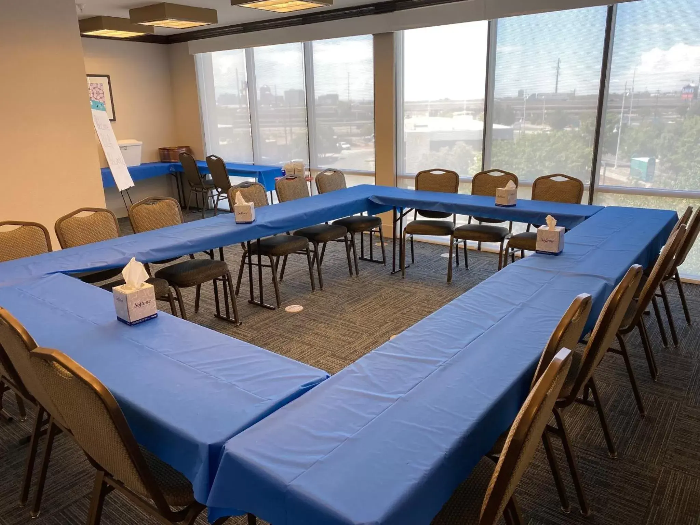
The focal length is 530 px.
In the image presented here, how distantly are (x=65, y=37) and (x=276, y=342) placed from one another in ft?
10.8

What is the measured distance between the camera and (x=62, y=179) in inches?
187

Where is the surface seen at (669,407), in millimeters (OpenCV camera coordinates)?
(1683, 763, 2789)

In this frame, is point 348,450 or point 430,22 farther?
point 430,22

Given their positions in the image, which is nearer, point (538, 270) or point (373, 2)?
point (538, 270)

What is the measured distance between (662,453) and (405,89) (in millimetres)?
4657

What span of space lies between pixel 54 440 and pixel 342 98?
5.17 m

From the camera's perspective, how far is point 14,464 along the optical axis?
2461mm

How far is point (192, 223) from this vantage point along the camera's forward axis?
158 inches

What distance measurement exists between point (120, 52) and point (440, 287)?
6026 millimetres

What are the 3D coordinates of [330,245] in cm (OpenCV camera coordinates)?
(-23, -20, 624)

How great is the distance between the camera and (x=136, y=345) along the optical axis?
1.99 meters

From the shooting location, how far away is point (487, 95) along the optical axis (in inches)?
215

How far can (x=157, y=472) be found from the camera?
1.66m

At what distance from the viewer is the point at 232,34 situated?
7.12 meters

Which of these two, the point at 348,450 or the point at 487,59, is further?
the point at 487,59

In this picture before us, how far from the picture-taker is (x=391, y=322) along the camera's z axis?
13.0 ft

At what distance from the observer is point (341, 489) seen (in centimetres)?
119

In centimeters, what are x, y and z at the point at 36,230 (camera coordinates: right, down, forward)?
(-206, -21, 348)

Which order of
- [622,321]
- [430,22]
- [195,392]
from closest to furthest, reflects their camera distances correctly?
[195,392] → [622,321] → [430,22]

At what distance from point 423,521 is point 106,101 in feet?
25.8

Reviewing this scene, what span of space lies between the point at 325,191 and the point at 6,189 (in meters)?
2.79

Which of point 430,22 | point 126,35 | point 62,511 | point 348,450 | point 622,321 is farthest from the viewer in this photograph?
point 126,35
